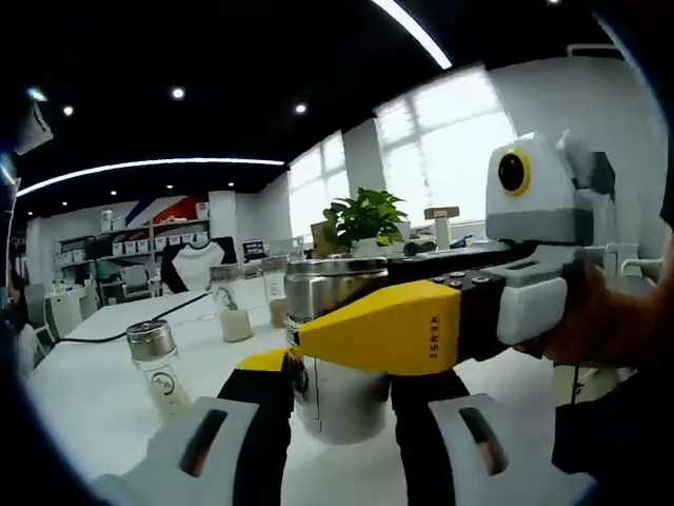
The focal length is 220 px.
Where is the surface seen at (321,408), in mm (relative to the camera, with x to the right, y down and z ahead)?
(-10, 72, 82)

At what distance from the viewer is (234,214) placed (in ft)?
16.119

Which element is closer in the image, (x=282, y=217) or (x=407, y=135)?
(x=407, y=135)

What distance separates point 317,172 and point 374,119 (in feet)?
4.740

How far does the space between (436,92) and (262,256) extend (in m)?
3.377

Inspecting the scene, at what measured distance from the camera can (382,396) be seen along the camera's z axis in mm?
87

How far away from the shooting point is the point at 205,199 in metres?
4.478

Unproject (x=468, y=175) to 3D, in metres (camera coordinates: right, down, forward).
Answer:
(1.337, -0.816, 2.012)

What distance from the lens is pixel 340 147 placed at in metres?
3.272

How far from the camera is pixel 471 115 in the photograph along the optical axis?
1.810 meters

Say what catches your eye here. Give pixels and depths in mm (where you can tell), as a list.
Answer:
- glass seasoning bottle (338, 395)
- plant (362, 215): 970 mm
- steel lid (335, 283): 74 mm
- white table (95, 405)
- small steel-lidded jar (158, 364)

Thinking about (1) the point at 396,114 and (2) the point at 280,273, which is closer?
(2) the point at 280,273

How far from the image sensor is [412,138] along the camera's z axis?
2412 millimetres

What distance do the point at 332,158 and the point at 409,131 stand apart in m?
1.455

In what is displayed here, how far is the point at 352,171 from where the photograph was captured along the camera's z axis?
312.3 cm

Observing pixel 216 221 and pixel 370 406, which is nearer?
pixel 370 406

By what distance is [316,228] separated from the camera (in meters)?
1.229

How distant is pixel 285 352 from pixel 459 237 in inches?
93.25
